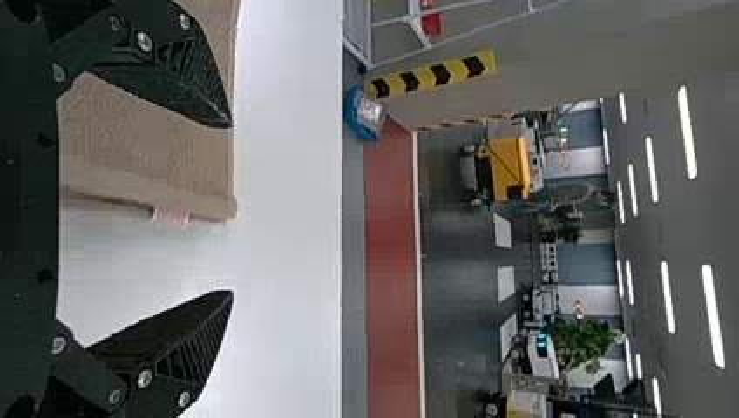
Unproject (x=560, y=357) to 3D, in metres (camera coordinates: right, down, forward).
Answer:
(3.694, 3.008, 7.495)

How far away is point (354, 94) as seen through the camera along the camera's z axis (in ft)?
6.992

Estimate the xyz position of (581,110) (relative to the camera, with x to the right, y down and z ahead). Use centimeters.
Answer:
(682.5, -321.0, 1245.2)

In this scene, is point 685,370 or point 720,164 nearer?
point 720,164

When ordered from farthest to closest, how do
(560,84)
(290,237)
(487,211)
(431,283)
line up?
(487,211) → (431,283) → (560,84) → (290,237)

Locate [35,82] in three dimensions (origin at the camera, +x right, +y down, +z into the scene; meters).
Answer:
(-0.092, -0.034, 0.102)

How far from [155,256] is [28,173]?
195mm

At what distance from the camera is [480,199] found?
4711 mm

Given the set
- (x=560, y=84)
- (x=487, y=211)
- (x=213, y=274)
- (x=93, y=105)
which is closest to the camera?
(x=93, y=105)

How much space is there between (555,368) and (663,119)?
455.0cm

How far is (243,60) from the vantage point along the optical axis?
1.205 feet

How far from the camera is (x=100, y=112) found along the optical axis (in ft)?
0.793

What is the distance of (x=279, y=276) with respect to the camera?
1.285 ft

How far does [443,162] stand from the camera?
407.1 cm

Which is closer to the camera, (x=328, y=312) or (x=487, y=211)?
(x=328, y=312)

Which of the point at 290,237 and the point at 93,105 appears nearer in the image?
the point at 93,105

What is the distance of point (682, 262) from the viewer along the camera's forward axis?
19.197 ft

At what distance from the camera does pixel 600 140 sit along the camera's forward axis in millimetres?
12289

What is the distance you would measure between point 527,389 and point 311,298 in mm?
6289

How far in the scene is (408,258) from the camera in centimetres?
300.9

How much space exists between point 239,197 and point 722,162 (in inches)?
223.00

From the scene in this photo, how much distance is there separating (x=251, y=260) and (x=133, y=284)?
110 millimetres

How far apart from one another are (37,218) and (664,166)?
8114mm
